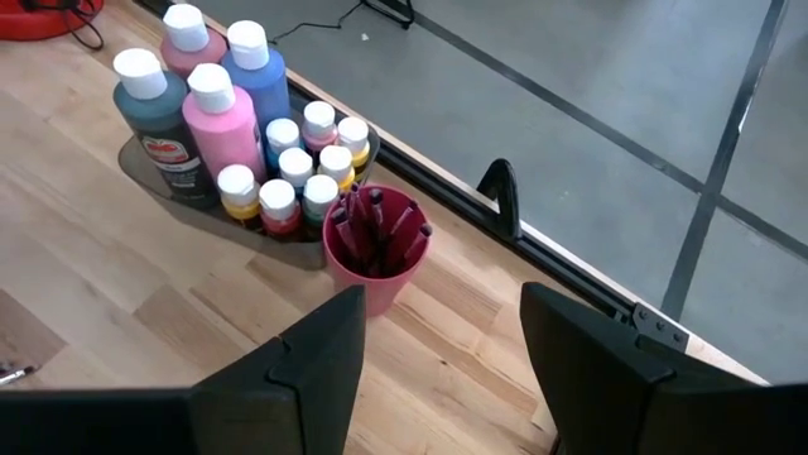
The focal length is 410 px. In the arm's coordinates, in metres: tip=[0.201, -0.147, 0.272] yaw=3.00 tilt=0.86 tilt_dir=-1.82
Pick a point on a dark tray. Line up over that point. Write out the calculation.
Dark tray: pixel (152, 177)
Spot straight below the gripper: (387, 400)
Gap right in the image: about -0.213 m
Gap up in the image: about 0.167 m
Image right, in the arm's axes = (cos(yaw), sin(yaw)) = (cos(3.00), sin(3.00)) = (-0.990, 0.141)
Image up, in the arm's axes = (-sin(yaw), cos(yaw)) = (-0.141, -0.990)
Move = gap right * image right + gap up * image up = -0.213 * (-0.990, 0.141) + 0.167 * (-0.141, -0.990) = (0.187, -0.195) m
Goal = tip + move = (0.201, -0.147) + (0.187, -0.195) = (0.388, -0.342) m
Distance to move = sqrt(0.187^2 + (-0.195)^2) = 0.270 m
Lined up before moving (within 0.02 m)? 0.270 >= 0.02, so no
